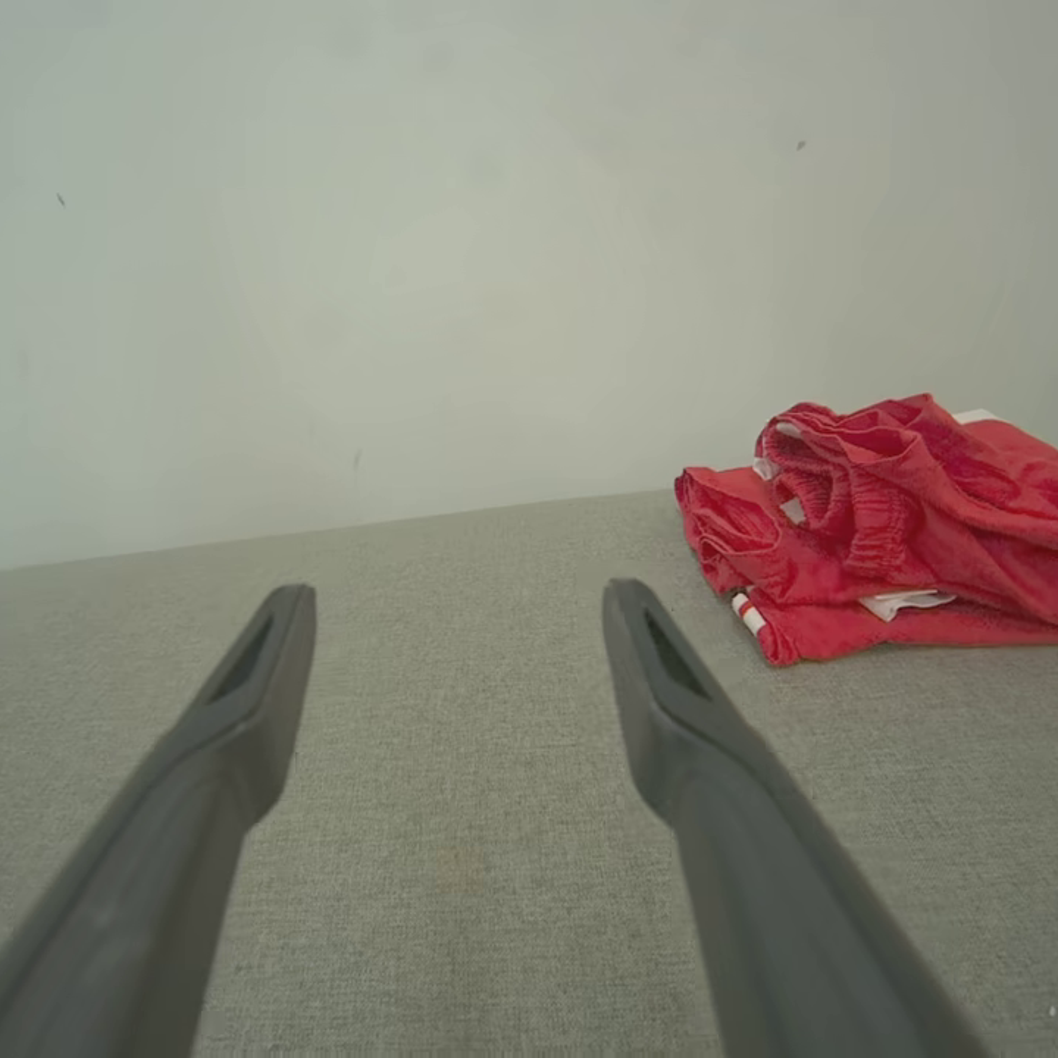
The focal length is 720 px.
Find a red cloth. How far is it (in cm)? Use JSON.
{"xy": [949, 509], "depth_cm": 27.5}
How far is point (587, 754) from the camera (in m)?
0.268
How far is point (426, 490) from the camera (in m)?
0.658
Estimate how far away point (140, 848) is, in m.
0.066
